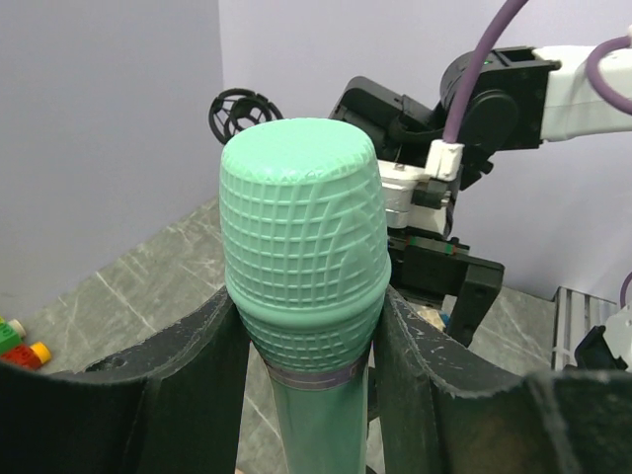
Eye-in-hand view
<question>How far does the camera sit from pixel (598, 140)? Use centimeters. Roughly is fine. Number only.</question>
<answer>60</answer>
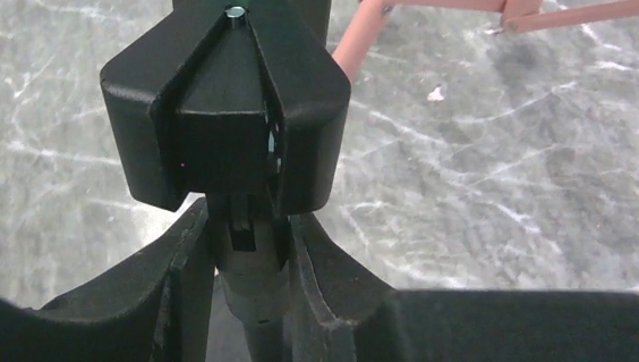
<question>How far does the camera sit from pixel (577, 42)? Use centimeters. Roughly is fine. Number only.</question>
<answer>35</answer>
